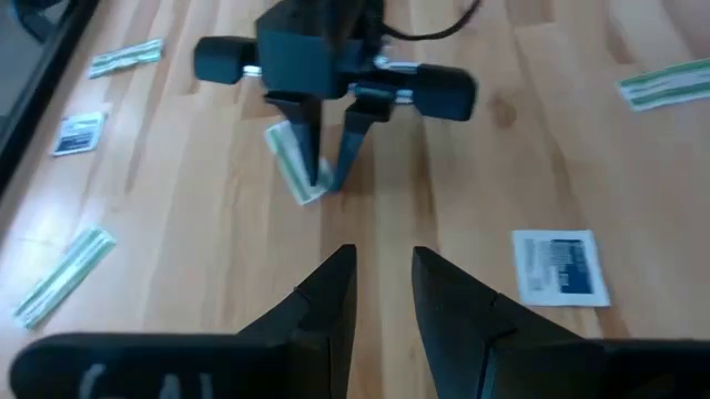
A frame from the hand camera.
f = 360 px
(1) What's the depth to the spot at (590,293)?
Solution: About 8.9 inches.
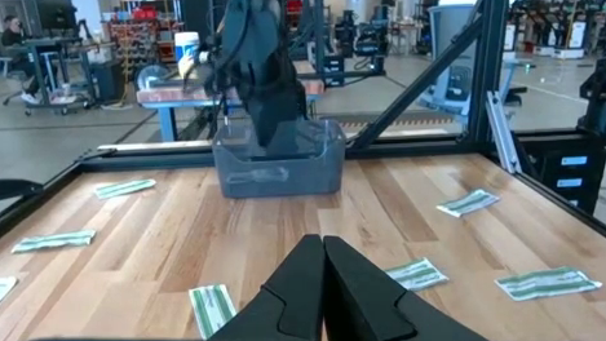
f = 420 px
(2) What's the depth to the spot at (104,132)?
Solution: About 158.1 inches.
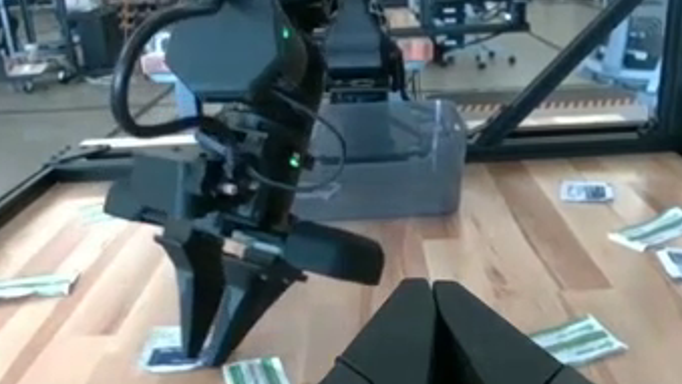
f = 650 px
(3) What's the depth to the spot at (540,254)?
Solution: About 20.9 inches.
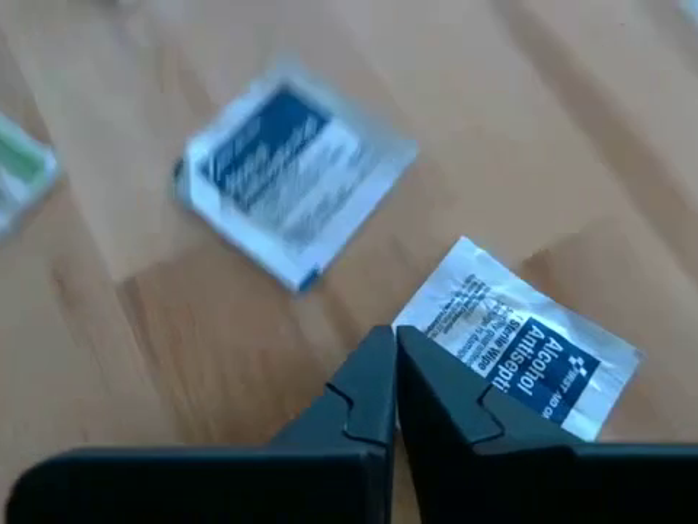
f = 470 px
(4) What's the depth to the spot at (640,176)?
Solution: About 5.3 inches.
